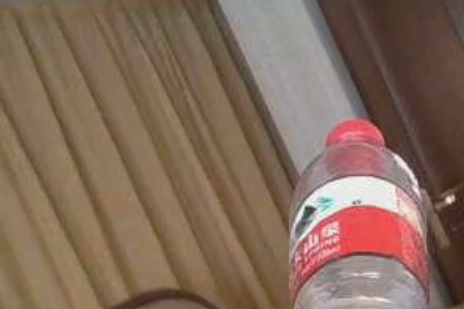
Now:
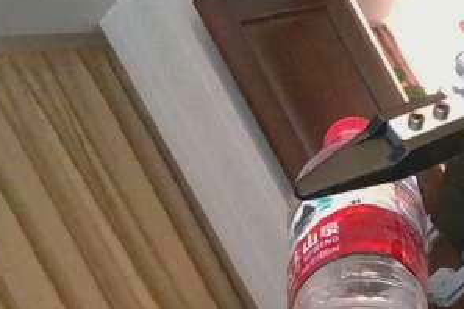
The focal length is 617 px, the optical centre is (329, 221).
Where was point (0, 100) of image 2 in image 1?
[110, 42]
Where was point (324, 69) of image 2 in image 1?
[420, 26]
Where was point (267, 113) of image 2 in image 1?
[361, 67]
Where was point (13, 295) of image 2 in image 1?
[113, 226]
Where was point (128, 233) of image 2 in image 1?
[219, 176]
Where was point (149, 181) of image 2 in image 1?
[241, 128]
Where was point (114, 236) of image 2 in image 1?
[207, 178]
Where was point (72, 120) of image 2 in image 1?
[173, 65]
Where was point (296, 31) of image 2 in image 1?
out of view
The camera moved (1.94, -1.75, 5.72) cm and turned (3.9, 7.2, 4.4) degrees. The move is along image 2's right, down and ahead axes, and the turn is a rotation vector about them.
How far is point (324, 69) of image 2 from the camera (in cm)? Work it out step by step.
Match in image 1: (420, 26)
Lens distortion: small
With the camera's turn undone = (420, 26) rotated by (-3.9, -7.2, -4.4) degrees = (328, 70)
Parallax in x = 328 − 324 = 4 px, too small to triangulate
Depth by eye ≈ 261.9 cm
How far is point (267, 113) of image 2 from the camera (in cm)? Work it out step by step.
Match in image 1: (361, 67)
Lens distortion: small
With the camera's turn undone = (361, 67) rotated by (-3.9, -7.2, -4.4) degrees = (273, 112)
Parallax in x = 273 − 267 = 6 px, too small to triangulate
Depth by eye ≈ 226.9 cm
